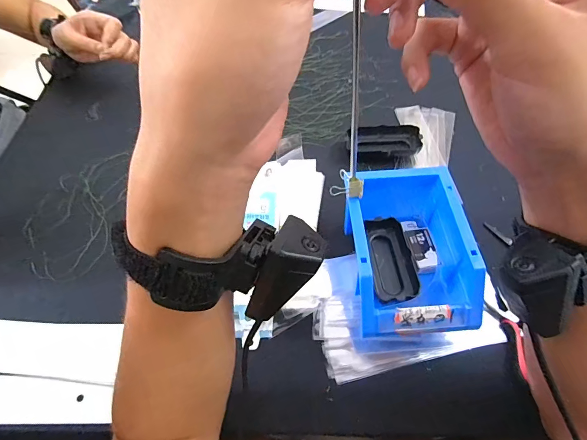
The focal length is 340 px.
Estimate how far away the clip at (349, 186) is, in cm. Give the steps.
Endpoints: (330, 188), (363, 187)
True size: about 3.7 cm
Size in the image = sqrt((363 - 330)^2 + (188 - 187)^2) = 33 px
Depth = focal length * true size / size in the image = 340 * 3.7 / 33 = 38.1 cm
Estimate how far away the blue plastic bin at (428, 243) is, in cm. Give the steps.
Endpoints: (416, 168), (416, 333)
True size: about 19.0 cm
Size in the image = 333 - 168 = 165 px
Depth = focal length * true size / size in the image = 340 * 19.0 / 165 = 39.2 cm
